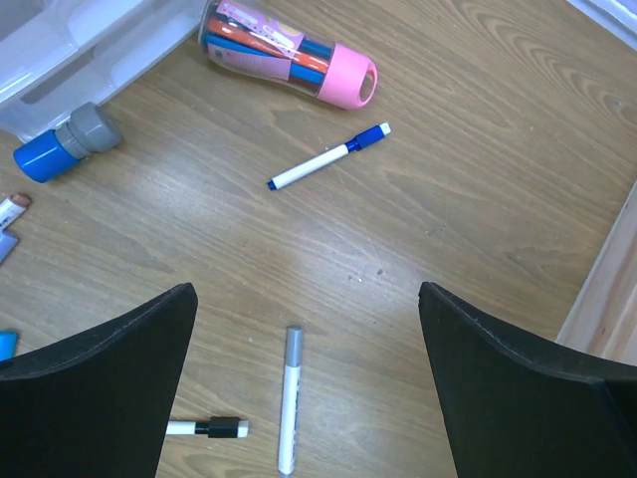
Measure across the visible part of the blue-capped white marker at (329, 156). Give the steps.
Physical size ≈ 11.1 cm
Endpoints: (269, 187), (389, 127)
Apparent size = √((389 − 269)² + (187 − 127)²) = 134 px
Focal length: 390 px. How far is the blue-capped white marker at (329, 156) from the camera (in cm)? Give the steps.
Depth = focal length × physical size ÷ apparent size = 390 × 11.1 ÷ 134 = 32.3 cm
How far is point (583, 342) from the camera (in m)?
0.34
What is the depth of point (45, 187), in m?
0.29
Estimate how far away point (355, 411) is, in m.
0.33
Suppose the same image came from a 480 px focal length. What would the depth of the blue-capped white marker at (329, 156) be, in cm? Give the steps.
Depth = focal length × physical size ÷ apparent size = 480 × 11.1 ÷ 134 = 39.8 cm
